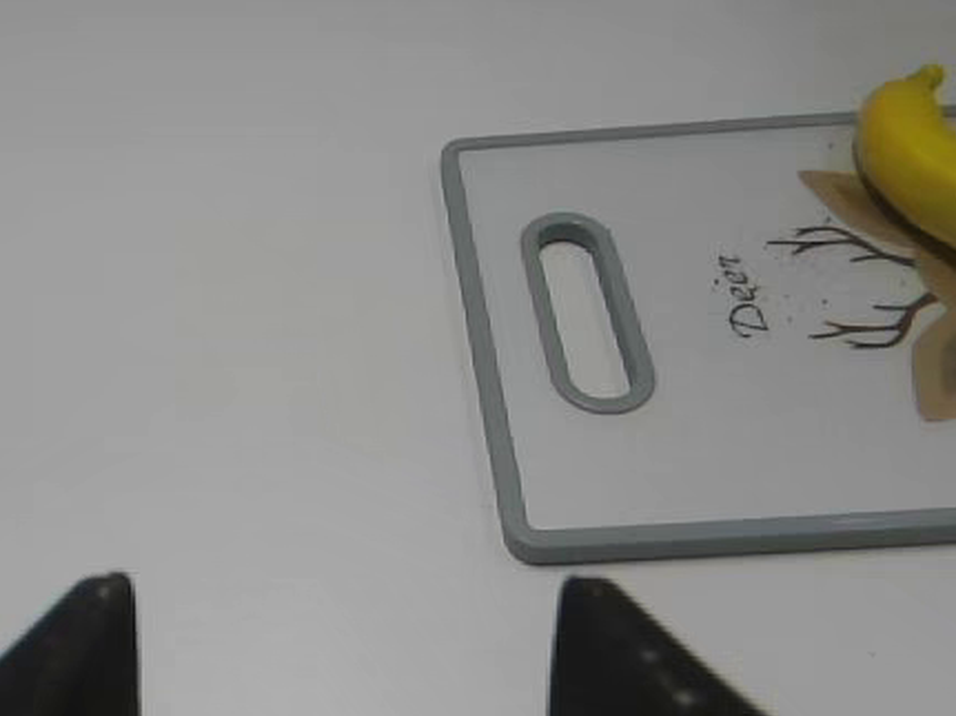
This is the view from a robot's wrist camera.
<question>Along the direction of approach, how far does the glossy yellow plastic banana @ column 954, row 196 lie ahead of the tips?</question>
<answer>Approx. 33.6 cm.</answer>
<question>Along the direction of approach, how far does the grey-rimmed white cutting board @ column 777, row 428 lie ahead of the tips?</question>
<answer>Approx. 27.1 cm.</answer>
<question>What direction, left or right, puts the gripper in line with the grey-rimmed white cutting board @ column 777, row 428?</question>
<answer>Right.</answer>
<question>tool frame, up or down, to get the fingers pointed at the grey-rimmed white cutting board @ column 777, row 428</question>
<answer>Down.</answer>
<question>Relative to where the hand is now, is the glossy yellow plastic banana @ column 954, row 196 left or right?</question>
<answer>Right.</answer>
